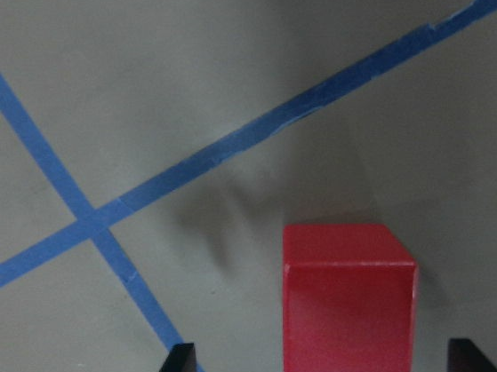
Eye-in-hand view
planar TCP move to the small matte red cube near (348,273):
1 centimetre right and 3 centimetres up
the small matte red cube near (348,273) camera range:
15 centimetres
